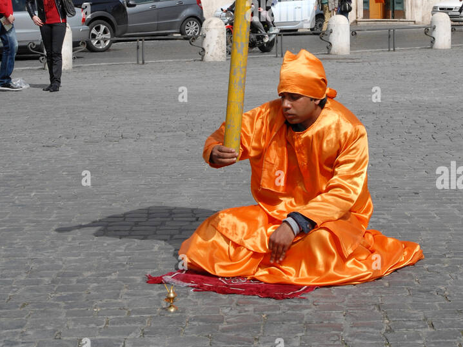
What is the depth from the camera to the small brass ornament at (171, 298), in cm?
475.8
